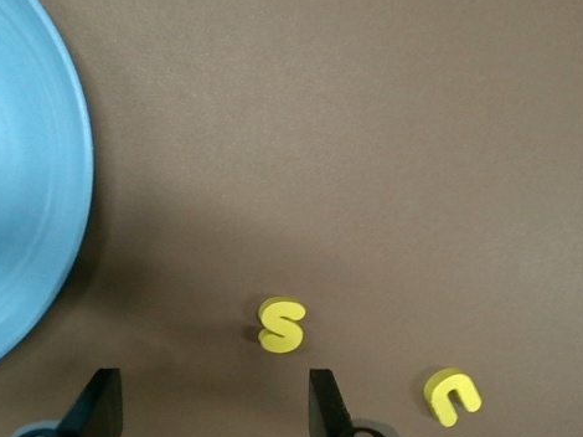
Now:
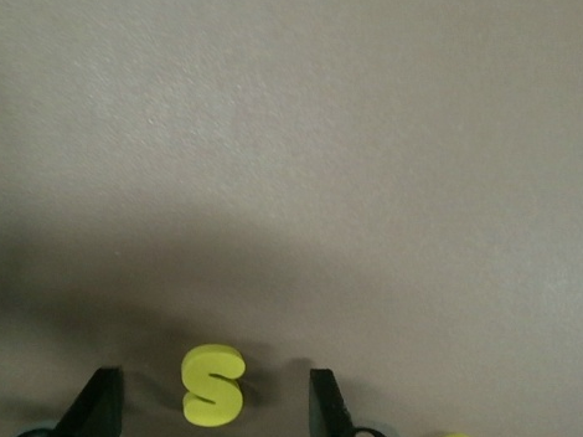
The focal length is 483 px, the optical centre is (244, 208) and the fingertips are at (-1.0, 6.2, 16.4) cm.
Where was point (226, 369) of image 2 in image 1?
[292, 313]
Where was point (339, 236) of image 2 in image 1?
[373, 222]
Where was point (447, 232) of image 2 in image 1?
[451, 222]
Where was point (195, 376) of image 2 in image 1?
[269, 318]
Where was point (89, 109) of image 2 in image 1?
[202, 128]
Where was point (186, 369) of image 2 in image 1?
[264, 313]
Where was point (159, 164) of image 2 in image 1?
[248, 168]
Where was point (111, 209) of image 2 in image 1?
[214, 199]
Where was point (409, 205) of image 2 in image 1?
[424, 201]
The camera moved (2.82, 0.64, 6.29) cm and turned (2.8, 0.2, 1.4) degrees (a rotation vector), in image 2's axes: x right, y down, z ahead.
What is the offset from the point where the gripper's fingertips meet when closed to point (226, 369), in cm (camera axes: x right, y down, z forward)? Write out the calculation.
Match in image 1: (292, 313)
Lens distortion: small
With the camera's turn undone = (292, 313) rotated by (-2.8, -0.2, -1.4) degrees = (294, 337)
Shift in x = 294 - 226 = 68 px
Pixels from centre = 294 - 244 = 50 px
Depth = (focal length * move right - pixels from centre * move ahead) / shift = (483 * 2.82 - 50 * 6.29) / 68 = (1362.06 - 314.5) / 68 = 1047.56 / 68 = 15.4 cm
Right of the camera = (x - centre x) * depth / focal length = (226 - 244) * 15.4 / 483 = -0.6 cm
Down from the camera = (y - centre y) * depth / focal length = (369 - 208) * 15.4 / 483 = 5.1 cm
Offset = (right, down, depth) - fingertips = (-0.6, 5.1, 15.4) - (-1.0, 6.2, 16.4) = (0.4, -1.1, -1.0) cm
Between the fingers? maybe
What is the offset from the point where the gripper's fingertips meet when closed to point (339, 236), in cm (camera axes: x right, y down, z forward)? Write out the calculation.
Match in image 1: (373, 222)
Lens distortion: small
With the camera's turn undone = (373, 222) rotated by (-2.8, -0.2, -1.4) degrees = (372, 243)
Shift in x = 372 - 339 = 33 px
Pixels from centre = 372 - 244 = 128 px
Depth = (focal length * move right - pixels from centre * move ahead) / shift = (483 * 2.82 - 128 * 6.29) / 33 = (1362.06 - 805.12) / 33 = 556.94 / 33 = 16.9 cm
Right of the camera = (x - centre x) * depth / focal length = (339 - 244) * 16.9 / 483 = 3.3 cm
Down from the camera = (y - centre y) * depth / focal length = (236 - 208) * 16.9 / 483 = 1.0 cm
Offset = (right, down, depth) - fingertips = (3.3, 1.0, 16.9) - (-1.0, 6.2, 16.4) = (4.3, -5.2, 0.5) cm
Between the fingers? no
